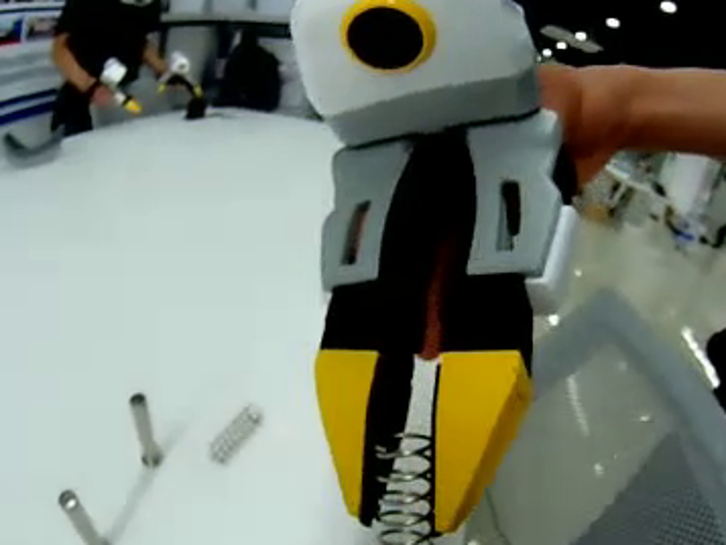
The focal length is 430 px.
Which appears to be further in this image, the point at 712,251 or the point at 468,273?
the point at 712,251

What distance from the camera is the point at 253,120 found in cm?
153.2

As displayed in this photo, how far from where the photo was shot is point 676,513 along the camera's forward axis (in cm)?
16.5

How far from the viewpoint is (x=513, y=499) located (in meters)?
0.28

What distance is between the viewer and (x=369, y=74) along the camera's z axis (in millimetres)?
126

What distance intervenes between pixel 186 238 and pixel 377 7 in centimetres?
50.8

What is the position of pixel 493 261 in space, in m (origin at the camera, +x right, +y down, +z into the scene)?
(0.035, -0.004, 0.115)

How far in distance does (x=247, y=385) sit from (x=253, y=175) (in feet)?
2.03

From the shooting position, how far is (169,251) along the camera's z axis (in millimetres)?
515

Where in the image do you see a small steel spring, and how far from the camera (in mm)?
[403, 517], 99 mm

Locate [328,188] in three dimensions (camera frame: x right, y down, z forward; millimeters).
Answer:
(-71, -173, 867)

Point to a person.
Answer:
[121, 17]

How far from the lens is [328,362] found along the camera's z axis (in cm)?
12.2

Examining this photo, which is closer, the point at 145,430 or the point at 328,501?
the point at 145,430

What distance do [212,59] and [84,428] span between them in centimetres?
351.6

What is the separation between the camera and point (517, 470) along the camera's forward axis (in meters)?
0.30

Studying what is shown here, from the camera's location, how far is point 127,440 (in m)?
0.26

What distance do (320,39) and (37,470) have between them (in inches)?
12.01

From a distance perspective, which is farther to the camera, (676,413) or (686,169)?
(686,169)
